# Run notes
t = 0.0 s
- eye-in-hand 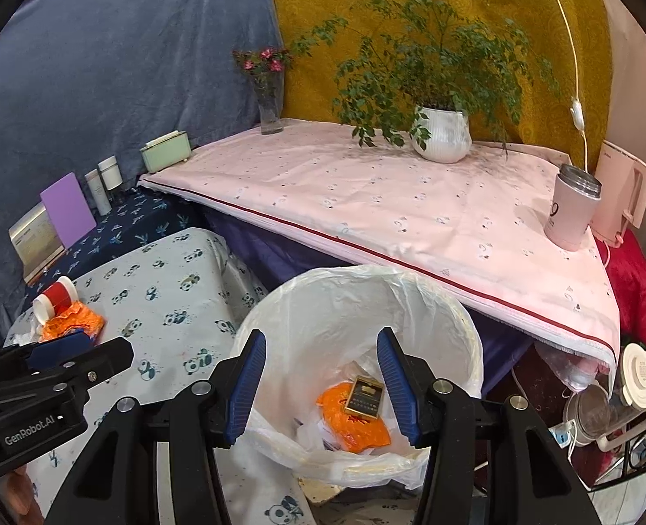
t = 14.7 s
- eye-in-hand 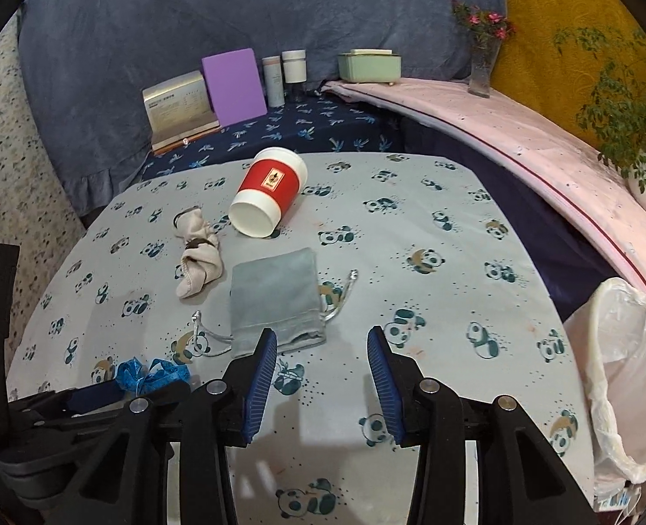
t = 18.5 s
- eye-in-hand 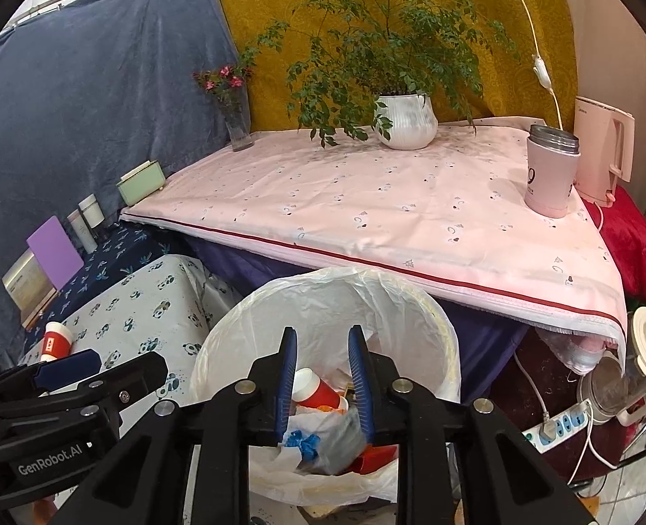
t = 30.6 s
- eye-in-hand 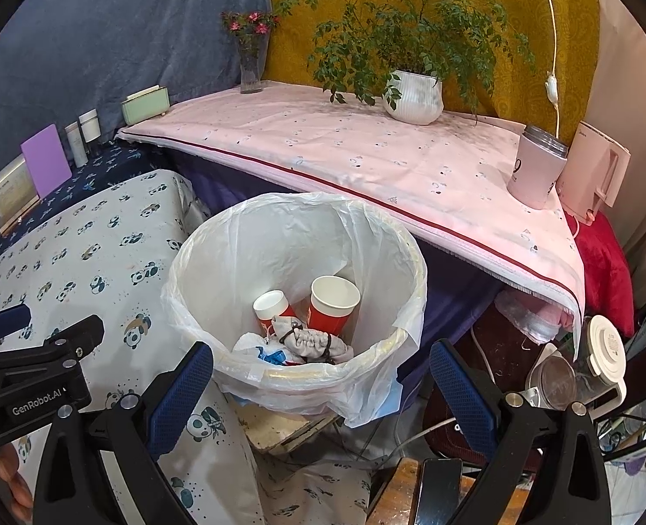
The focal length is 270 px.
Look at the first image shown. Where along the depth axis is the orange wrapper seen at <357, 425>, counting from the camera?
14.3 in

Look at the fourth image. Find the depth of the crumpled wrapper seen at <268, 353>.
12.9 in

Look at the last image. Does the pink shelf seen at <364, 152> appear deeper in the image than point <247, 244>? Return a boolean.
true

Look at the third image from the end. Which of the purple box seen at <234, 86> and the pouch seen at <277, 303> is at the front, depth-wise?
the pouch

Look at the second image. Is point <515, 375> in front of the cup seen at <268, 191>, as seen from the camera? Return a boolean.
true

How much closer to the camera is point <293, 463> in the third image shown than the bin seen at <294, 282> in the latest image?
9.3 in

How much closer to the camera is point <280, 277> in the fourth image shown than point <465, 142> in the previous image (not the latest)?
6.0 in

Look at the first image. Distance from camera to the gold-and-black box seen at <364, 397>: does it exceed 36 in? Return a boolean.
false

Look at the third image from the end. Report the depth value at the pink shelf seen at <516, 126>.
19.5 in

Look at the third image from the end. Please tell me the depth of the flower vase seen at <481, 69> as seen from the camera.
27.8 in

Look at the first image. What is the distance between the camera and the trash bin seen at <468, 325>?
9.8 in

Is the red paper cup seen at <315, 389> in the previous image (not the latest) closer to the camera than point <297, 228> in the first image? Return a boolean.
true

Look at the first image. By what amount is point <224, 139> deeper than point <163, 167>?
9.1 in

